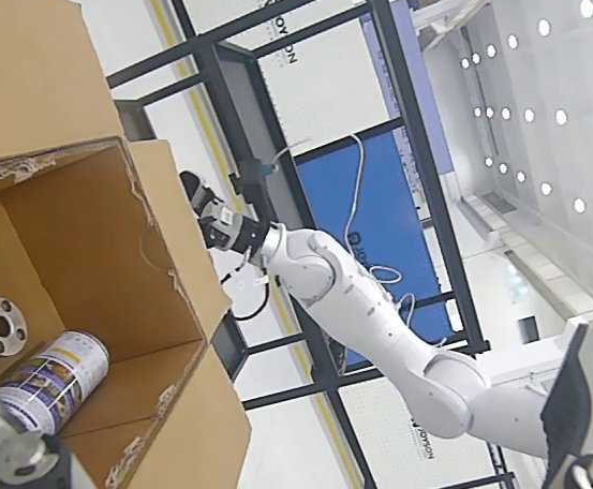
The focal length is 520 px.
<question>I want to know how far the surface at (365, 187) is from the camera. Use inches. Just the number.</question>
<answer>126.2</answer>
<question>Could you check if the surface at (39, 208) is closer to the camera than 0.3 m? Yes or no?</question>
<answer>No</answer>
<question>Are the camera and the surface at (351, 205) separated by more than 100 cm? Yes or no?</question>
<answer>Yes</answer>
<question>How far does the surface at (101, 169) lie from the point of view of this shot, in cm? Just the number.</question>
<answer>53.3</answer>
